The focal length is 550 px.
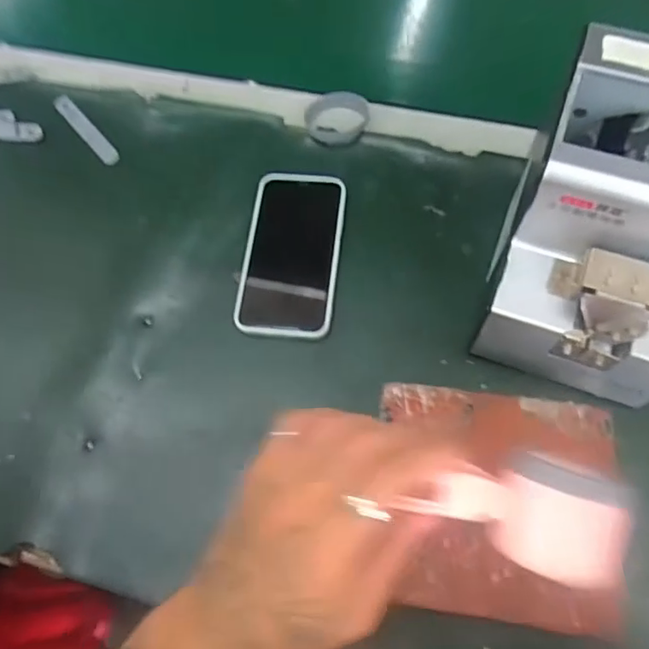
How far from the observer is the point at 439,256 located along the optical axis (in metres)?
0.440

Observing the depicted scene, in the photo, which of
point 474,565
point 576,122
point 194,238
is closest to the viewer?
point 474,565

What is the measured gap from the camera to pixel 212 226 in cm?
46.4

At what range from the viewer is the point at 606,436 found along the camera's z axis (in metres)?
0.340

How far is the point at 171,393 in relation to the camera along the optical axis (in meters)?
0.411

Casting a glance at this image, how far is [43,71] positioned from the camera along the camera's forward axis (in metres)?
0.539

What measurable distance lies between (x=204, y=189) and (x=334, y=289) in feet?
0.508

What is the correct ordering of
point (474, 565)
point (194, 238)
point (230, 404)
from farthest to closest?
point (194, 238) → point (230, 404) → point (474, 565)

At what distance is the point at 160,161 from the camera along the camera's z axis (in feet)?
1.639

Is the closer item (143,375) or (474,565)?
(474,565)

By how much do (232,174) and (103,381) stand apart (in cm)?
20.5

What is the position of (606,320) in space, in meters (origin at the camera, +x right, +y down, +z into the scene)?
(0.167, -0.002, 0.323)

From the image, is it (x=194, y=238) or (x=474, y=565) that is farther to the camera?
(x=194, y=238)

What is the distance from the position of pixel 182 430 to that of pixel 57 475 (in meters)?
0.092

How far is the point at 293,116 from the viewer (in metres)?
0.496

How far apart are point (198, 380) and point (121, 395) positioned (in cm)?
5.8

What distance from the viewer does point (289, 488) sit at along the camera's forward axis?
10.28 inches

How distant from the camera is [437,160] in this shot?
0.468 metres

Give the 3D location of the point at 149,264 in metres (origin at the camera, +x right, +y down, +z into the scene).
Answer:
(-0.148, -0.051, 0.464)

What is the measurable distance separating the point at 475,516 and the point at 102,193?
41.4 centimetres

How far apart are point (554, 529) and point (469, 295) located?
195 mm

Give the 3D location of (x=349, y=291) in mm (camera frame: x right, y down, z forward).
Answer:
(20, -26, 432)

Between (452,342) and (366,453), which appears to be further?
(452,342)
